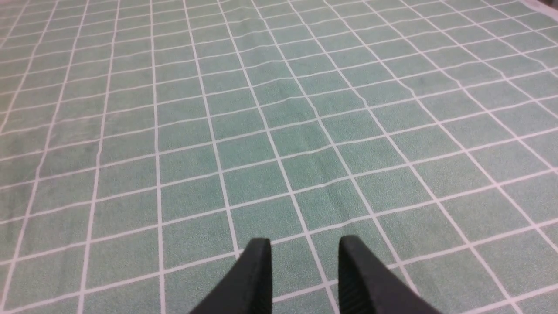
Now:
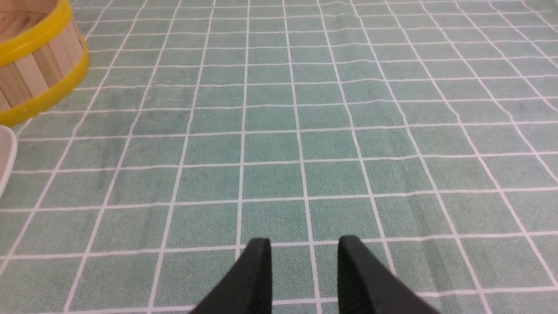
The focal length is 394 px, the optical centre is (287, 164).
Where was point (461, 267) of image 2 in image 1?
[381, 245]
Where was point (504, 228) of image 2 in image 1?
[416, 199]
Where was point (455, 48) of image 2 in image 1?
[357, 36]
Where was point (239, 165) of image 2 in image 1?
[156, 187]
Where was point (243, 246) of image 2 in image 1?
[167, 270]
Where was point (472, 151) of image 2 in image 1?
[381, 132]
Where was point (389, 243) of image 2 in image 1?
[311, 235]
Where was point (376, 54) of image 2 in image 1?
[283, 53]
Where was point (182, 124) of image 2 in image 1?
[91, 157]
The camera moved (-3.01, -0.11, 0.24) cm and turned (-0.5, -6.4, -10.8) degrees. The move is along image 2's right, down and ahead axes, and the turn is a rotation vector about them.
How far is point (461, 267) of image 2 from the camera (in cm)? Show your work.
Match in image 1: (381, 245)
Lens distortion: small
Corrected for the turn = (381, 245) rotated by (0.5, 6.4, 10.8) degrees = (411, 265)
Parallax in x = 411 − 461 = -50 px
Pixels from centre = 411 − 287 = 124 px
Depth = (focal length × move right − pixels from centre × move ahead) / parallax = (394 × (-3.01) − 124 × 0.24) / (-50) = (-1185.94 − 29.76) / (-50) = -1215.7 / (-50) = 24.3 cm
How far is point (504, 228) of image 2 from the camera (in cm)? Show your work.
Match in image 1: (416, 199)
Lens distortion: small
Corrected for the turn = (416, 199) rotated by (0.5, 6.4, 10.8) degrees = (457, 226)
Parallax in x = 457 − 504 = -47 px
Pixels from centre = 457 − 287 = 170 px
Depth = (focal length × move right − pixels from centre × move ahead) / parallax = (394 × (-3.01) − 170 × 0.24) / (-47) = (-1185.94 − 40.8) / (-47) = -1226.74 / (-47) = 26.1 cm
